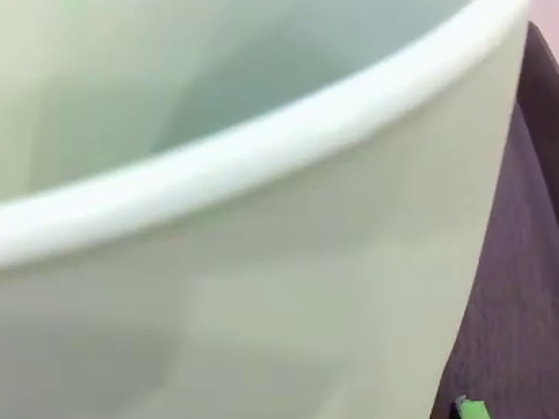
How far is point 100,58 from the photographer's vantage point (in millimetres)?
115

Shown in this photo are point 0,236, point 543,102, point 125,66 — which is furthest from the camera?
point 543,102

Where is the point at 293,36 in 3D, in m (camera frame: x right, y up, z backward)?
(0.003, 0.035, -0.116)

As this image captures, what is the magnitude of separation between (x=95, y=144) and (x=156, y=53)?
0.02 m

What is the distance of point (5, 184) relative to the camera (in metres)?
0.10

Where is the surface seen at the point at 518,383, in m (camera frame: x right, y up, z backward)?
(0.076, -0.054, -0.171)

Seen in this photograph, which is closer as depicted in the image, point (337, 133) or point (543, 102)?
point (337, 133)

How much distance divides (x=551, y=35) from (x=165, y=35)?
0.30 meters

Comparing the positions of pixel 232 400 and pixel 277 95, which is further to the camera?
pixel 277 95

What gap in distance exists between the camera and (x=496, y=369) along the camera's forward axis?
17.7 cm

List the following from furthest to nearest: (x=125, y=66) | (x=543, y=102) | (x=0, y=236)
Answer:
(x=543, y=102), (x=125, y=66), (x=0, y=236)

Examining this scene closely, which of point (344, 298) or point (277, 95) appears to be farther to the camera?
point (277, 95)

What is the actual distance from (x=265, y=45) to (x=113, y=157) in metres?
0.04

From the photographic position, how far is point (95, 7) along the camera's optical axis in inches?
4.34

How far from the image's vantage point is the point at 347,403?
0.07 m

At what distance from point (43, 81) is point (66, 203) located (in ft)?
0.26

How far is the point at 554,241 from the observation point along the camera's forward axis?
0.692 feet

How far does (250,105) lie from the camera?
0.12m

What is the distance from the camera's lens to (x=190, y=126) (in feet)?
0.42

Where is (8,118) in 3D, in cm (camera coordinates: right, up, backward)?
(-5.1, 1.8, -10.4)

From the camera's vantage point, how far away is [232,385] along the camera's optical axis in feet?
0.18

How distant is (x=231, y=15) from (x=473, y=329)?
0.13 m

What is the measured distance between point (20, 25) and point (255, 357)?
83 millimetres
